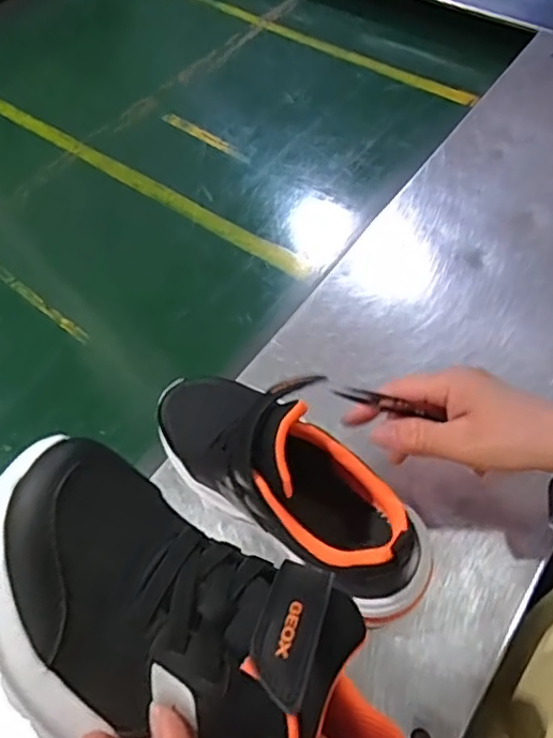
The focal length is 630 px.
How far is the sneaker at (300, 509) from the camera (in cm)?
42.0
